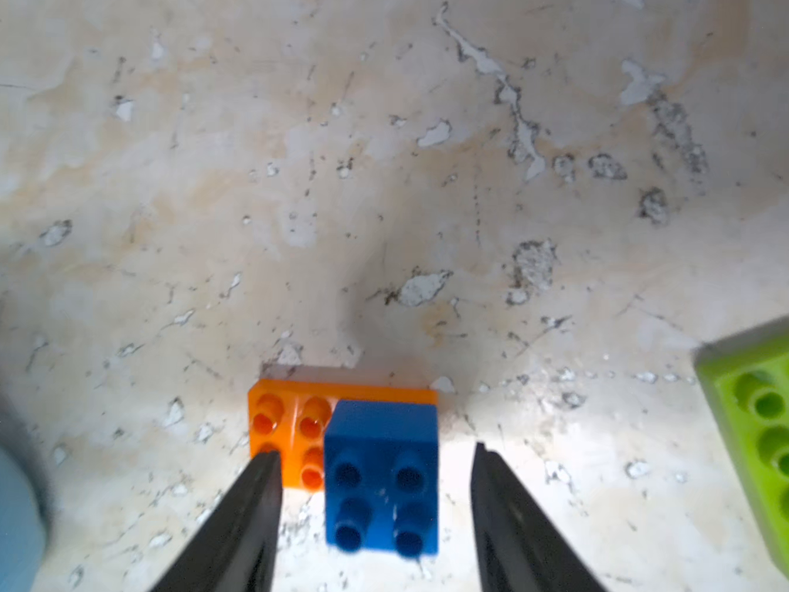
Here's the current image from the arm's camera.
the blue brick @ (379,442) span across	3 cm
the lime green brick @ (786,400) distance to camera	10 cm
nearer of the orange brick @ (289,408) and the blue brick @ (379,442)	the blue brick
